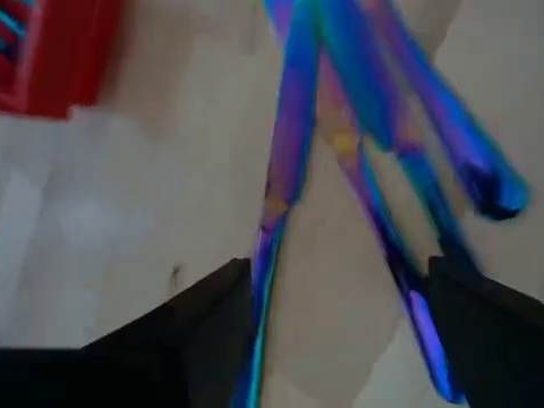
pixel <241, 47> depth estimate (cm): 20.0
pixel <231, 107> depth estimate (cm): 20.4
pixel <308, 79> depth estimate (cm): 18.2
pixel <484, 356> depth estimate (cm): 7.2
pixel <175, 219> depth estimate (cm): 22.5
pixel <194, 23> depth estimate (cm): 21.4
